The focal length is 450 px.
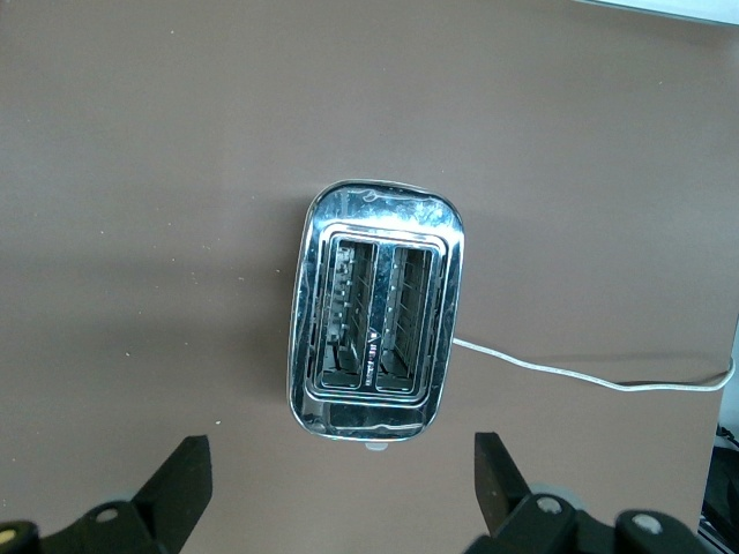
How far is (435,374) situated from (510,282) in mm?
241

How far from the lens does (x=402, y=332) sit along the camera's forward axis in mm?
497

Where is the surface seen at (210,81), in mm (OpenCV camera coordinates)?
(-197, -241, 542)

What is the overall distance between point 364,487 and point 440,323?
32.9cm

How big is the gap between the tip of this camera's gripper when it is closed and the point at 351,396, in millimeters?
263

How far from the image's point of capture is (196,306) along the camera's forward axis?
56.9 cm

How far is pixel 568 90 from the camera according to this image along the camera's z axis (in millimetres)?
598

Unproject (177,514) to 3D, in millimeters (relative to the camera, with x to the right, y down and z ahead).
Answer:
(-55, 66, 125)

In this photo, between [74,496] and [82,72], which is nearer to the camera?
[82,72]

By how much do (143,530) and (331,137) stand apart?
52.3cm

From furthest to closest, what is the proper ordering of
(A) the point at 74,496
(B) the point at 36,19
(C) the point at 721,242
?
(C) the point at 721,242
(A) the point at 74,496
(B) the point at 36,19

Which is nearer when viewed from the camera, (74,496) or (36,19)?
(36,19)

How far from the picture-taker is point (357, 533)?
63.3 cm

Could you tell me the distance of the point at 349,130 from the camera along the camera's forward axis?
56.9 cm

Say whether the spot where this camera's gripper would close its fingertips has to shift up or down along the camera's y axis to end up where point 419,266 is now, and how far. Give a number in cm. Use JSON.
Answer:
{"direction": "up", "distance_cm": 7.3}

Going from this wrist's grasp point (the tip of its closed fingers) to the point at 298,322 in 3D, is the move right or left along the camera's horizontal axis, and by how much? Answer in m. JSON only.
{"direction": "left", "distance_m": 0.056}

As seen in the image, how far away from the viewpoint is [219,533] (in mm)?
608

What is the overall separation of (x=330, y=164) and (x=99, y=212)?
0.289m

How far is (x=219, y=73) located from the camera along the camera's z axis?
54.2 cm

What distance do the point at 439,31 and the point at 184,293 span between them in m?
0.467

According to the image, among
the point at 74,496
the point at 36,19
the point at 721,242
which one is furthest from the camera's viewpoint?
the point at 721,242

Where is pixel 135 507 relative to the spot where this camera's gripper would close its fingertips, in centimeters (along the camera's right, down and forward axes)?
(-4.9, -0.2, -5.2)

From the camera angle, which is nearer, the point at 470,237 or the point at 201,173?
the point at 201,173

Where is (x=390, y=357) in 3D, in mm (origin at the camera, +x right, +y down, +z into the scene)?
(21, 88, 504)

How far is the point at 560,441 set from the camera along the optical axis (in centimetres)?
65.5

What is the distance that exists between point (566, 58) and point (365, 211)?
1.322 feet

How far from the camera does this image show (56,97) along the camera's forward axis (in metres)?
0.523
